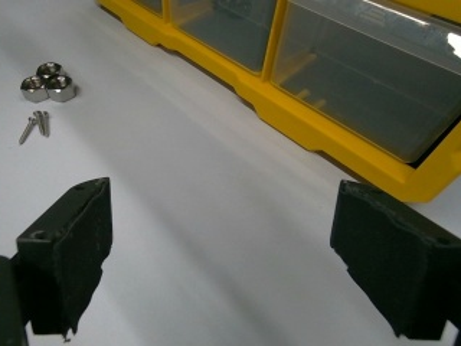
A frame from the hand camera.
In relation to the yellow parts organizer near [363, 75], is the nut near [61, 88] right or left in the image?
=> left
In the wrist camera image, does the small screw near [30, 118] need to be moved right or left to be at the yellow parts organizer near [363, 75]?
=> right
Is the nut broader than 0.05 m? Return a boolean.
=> false
